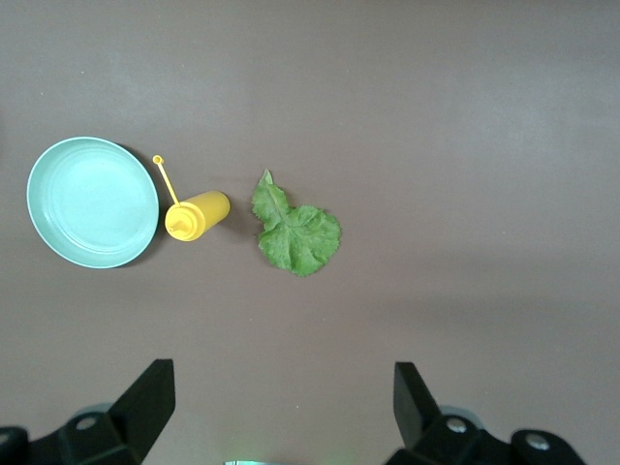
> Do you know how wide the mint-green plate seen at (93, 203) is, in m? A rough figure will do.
0.20
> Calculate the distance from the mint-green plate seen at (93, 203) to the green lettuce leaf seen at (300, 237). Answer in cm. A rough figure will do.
33
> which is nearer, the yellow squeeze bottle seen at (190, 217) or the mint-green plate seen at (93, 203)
yellow squeeze bottle
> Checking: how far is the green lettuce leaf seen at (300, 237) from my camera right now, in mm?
575
